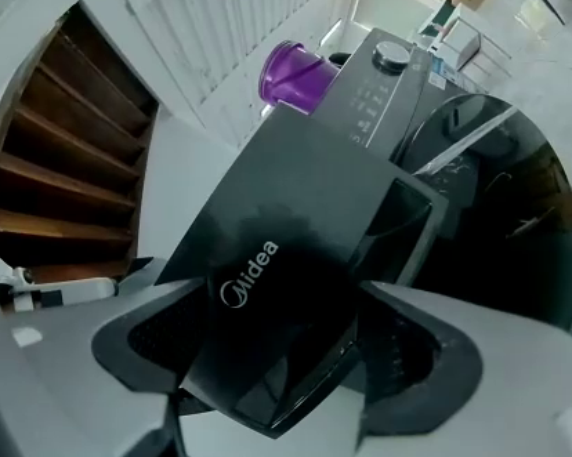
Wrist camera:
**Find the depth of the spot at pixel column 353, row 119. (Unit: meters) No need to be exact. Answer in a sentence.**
The range from the camera to the spot at pixel column 353, row 119 is 0.26 m.

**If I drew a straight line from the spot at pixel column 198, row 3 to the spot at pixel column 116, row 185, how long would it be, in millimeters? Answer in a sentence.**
The direct distance between the spot at pixel column 198, row 3 and the spot at pixel column 116, row 185 works out to 1844 mm.

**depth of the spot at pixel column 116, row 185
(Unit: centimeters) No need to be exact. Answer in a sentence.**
The distance from the camera to the spot at pixel column 116, row 185 is 137 cm.

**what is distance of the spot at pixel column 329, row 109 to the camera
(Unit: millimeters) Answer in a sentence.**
The camera is separated from the spot at pixel column 329, row 109 by 262 mm.

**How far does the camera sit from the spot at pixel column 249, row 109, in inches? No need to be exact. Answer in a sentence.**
Measured from the camera, the spot at pixel column 249, row 109 is 135 in away.

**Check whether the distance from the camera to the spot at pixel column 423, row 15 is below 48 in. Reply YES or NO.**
NO

